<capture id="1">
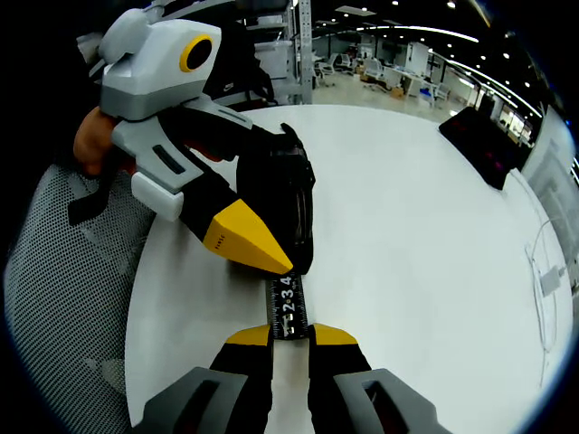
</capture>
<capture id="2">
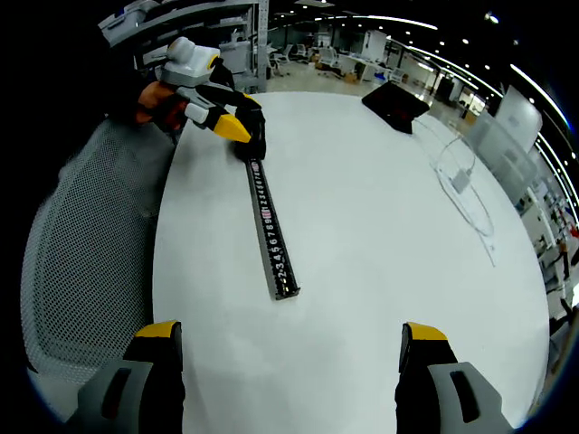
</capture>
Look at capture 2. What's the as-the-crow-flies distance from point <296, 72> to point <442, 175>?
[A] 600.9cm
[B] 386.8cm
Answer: B
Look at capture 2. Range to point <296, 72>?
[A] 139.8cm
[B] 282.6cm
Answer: B
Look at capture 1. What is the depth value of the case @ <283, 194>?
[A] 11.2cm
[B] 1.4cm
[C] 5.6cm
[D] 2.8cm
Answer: A
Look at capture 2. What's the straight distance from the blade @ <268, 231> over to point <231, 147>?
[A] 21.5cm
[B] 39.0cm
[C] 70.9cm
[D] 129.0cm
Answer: A
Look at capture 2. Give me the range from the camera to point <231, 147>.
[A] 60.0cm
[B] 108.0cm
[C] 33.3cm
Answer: C
